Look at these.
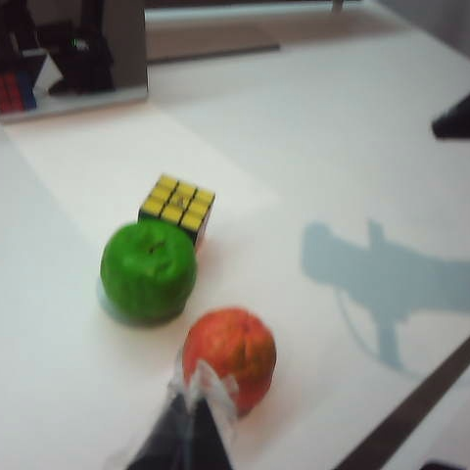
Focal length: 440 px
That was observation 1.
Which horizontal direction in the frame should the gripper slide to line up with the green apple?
left
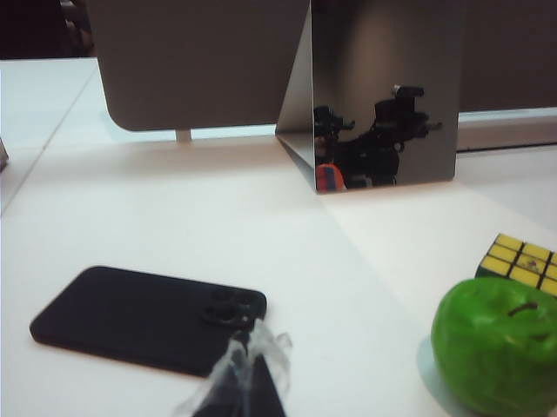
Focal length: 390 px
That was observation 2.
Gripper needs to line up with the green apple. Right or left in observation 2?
right
